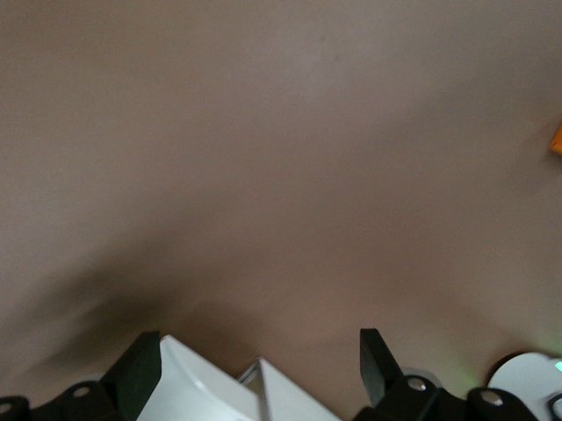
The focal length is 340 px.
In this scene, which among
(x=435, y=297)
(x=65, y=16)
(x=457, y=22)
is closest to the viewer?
(x=65, y=16)

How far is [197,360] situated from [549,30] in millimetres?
694

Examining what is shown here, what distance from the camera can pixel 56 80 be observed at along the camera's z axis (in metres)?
0.419

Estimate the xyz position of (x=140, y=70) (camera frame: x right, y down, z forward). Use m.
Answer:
(-0.182, -0.181, 0.432)

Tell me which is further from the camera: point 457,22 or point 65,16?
point 457,22

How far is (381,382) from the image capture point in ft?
0.386

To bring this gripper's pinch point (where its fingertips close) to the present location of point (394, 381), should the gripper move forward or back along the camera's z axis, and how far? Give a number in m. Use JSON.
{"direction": "back", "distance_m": 0.050}

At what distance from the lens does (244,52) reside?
0.447 meters

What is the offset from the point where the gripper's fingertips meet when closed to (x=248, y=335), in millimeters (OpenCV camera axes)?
(-43, 136, 374)

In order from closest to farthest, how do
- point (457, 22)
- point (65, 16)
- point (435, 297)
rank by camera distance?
1. point (65, 16)
2. point (457, 22)
3. point (435, 297)

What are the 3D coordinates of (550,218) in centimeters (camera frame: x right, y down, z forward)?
(46.2, 1.2, 58.2)

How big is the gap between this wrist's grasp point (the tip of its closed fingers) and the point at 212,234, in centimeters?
34.3

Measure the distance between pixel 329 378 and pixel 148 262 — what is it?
0.358m

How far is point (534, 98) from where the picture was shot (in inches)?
20.80

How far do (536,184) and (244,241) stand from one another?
494 millimetres

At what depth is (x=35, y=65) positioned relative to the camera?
41.2 cm

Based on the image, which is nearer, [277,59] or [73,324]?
[277,59]

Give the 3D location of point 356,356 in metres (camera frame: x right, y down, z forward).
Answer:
(0.125, 0.247, 0.578)

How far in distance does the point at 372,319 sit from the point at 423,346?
0.388 ft

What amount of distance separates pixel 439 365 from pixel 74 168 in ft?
2.211

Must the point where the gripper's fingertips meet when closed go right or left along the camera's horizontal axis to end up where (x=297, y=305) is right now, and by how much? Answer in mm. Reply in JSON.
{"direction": "right", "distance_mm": 33}

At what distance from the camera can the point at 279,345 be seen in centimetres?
55.0

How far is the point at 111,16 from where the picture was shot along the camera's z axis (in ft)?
1.356

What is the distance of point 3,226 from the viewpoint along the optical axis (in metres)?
0.445

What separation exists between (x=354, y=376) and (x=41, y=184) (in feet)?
1.853

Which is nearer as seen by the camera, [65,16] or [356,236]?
[65,16]

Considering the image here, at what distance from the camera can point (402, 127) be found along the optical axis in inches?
19.84
